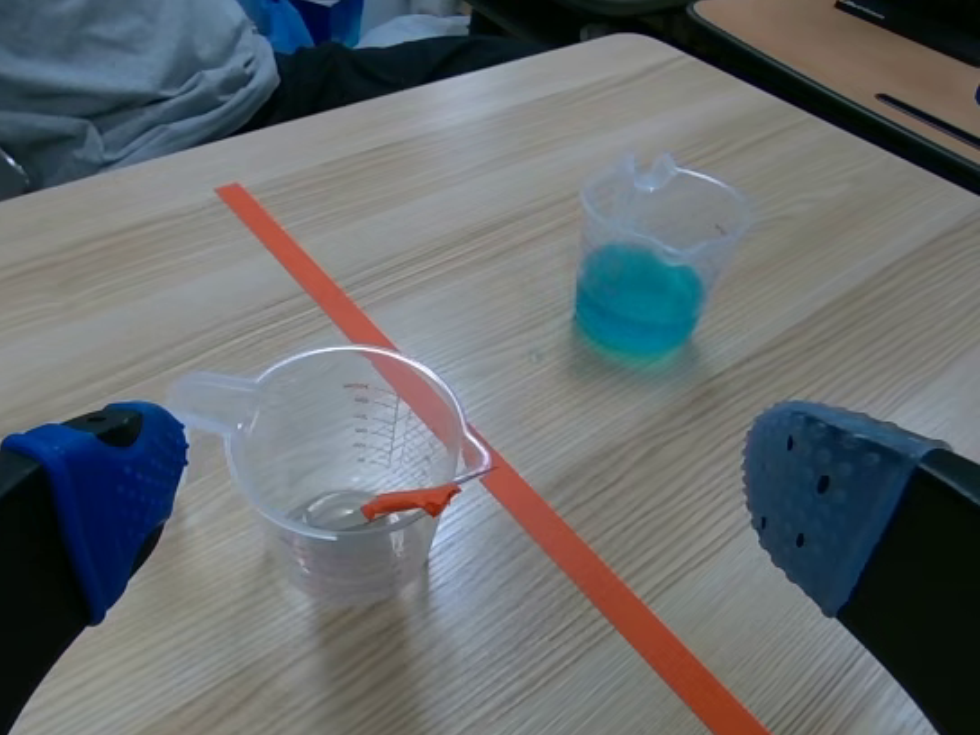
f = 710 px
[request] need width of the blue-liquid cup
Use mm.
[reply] 81 millimetres.
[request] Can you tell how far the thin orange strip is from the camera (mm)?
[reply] 297 millimetres.
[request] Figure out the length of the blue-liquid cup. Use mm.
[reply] 117 millimetres.
